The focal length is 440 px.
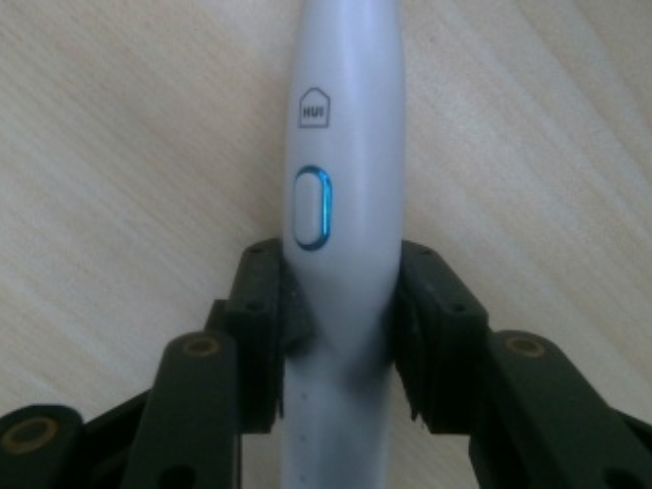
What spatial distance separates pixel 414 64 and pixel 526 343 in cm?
6.7

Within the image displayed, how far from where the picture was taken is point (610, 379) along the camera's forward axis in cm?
12.8

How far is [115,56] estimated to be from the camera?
0.099 meters

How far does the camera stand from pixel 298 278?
88 mm

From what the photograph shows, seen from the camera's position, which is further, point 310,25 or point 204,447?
point 310,25

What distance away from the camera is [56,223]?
0.107 metres

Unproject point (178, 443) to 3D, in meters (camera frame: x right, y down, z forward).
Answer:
(-0.017, 0.023, 0.050)

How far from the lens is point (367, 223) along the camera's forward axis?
0.083 m

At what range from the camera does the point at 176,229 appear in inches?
4.31

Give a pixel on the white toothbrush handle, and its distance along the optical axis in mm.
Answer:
[343, 204], 81 mm

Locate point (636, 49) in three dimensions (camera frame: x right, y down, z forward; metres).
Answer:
(0.071, -0.045, 0.107)

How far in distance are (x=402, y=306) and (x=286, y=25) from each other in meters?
0.068

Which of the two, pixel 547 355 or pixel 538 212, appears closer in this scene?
pixel 547 355

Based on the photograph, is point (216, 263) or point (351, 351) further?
point (216, 263)

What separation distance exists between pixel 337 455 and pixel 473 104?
0.085 meters

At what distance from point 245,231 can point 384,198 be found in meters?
0.042

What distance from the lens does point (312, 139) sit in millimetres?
79

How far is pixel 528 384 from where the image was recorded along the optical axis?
63 millimetres
